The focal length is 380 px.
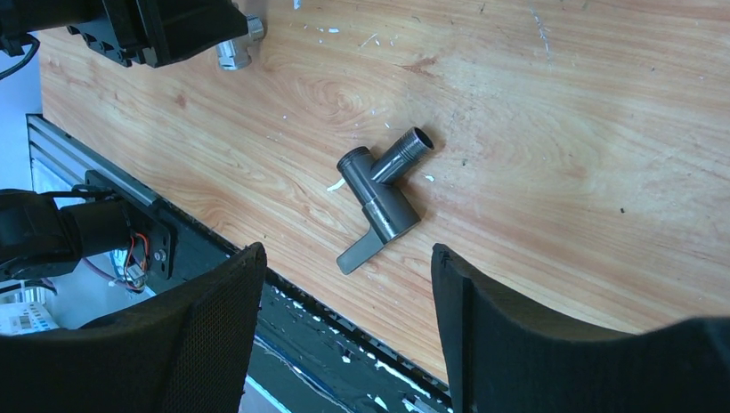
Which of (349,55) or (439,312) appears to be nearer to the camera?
(439,312)

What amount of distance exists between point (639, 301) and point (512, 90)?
0.432 feet

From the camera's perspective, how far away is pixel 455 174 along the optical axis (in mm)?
242

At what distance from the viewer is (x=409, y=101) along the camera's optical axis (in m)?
0.249

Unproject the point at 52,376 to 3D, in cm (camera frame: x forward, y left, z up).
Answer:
(5.0, 4.1, -2.3)

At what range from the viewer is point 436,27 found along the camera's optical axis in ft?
0.754

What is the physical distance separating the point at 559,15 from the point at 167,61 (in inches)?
8.68

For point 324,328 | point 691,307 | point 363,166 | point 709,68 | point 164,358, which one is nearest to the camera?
point 164,358

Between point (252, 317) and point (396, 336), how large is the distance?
18.4 centimetres

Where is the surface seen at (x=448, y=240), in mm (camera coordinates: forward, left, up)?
(253, -55, -23)

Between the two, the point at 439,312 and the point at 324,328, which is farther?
the point at 324,328

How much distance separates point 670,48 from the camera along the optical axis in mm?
174

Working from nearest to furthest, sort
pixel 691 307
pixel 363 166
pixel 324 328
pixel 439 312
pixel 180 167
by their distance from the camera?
pixel 439 312, pixel 691 307, pixel 363 166, pixel 324 328, pixel 180 167

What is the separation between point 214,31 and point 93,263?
480 millimetres

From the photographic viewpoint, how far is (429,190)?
0.831 feet

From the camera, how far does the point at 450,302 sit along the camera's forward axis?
0.115 meters

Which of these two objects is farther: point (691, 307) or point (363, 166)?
point (363, 166)

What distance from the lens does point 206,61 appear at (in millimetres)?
349

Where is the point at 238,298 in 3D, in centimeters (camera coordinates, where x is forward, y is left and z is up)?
(11.5, 3.8, -2.8)

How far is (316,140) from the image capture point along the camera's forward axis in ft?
0.975

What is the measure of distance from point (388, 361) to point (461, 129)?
18.9cm

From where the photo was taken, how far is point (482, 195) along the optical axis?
23.5 centimetres

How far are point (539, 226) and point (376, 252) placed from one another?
0.347ft
